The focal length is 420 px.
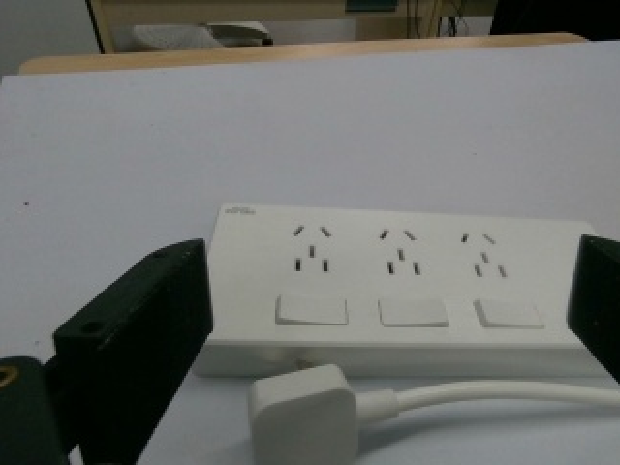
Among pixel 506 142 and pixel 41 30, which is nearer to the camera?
pixel 506 142

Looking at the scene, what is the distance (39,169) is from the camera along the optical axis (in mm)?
282

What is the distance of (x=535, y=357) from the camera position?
0.574 ft

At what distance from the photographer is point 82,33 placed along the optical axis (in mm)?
1260

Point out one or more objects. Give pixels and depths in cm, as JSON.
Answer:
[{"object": "strip", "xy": [400, 289], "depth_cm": 19.0}, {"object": "plug", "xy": [303, 417], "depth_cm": 14.1}]

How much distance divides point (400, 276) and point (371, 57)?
0.351 m

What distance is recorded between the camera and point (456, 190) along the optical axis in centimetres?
29.1

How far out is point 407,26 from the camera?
1.621 meters

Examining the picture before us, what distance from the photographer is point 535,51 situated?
535 millimetres

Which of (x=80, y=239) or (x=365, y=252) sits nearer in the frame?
(x=365, y=252)

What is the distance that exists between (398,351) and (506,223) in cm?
10.9

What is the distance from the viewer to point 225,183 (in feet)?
0.928

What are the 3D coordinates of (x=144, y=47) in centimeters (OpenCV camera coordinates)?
(-67.5, -75.9, 177.9)

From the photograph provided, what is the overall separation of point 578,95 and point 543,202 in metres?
0.230

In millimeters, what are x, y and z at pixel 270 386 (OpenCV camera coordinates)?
(-13, 52, 144)

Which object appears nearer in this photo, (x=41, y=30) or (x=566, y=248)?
(x=566, y=248)

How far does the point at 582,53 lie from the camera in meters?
0.541

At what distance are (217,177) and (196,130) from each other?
6.3 cm
